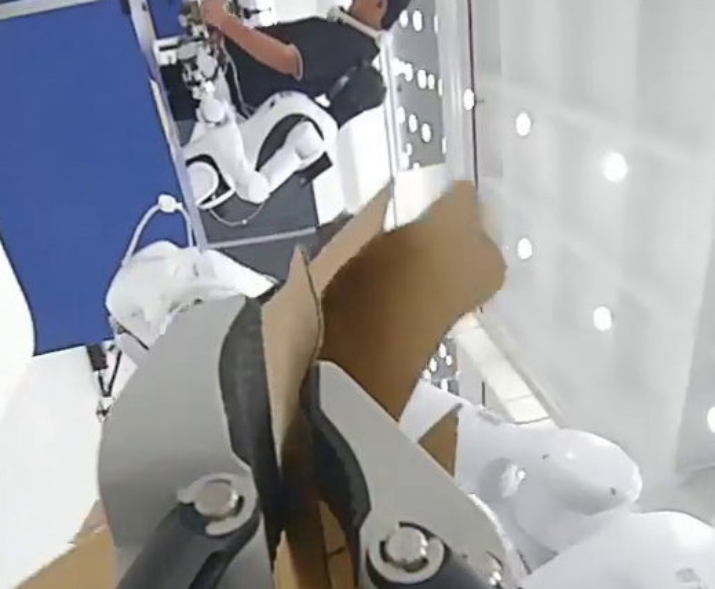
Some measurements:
- How far back from the lens is the surface at [33, 25]? A rough figure will do.
- approx. 1.1 meters
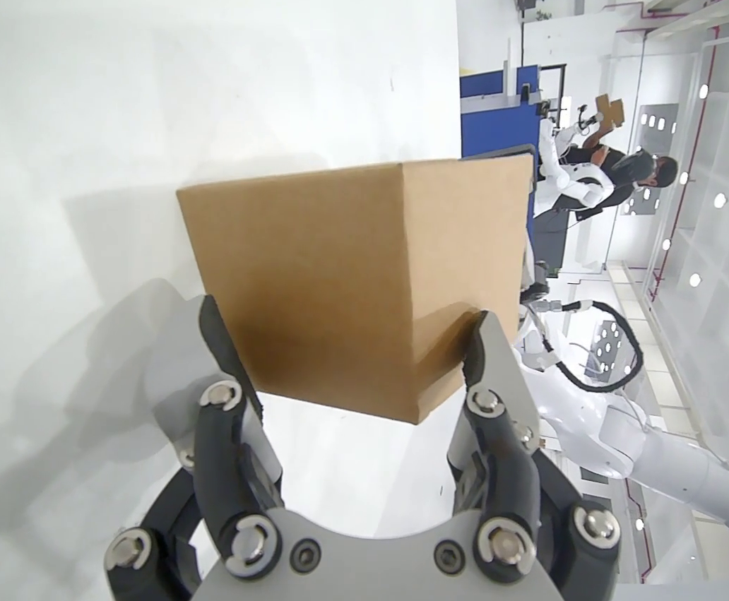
- How far back from the lens is the surface at [134, 494]? A rough figure will do.
- approx. 0.1 meters
